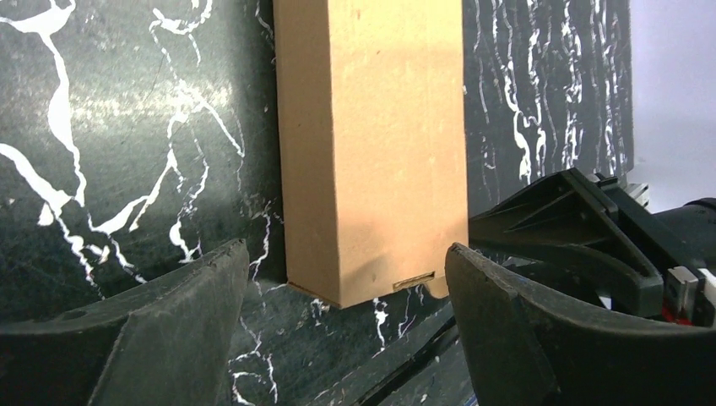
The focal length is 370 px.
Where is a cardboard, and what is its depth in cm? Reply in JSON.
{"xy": [369, 52], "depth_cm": 15.7}
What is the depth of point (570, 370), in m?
0.067
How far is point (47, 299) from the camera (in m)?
0.132
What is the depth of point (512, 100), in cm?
33.7
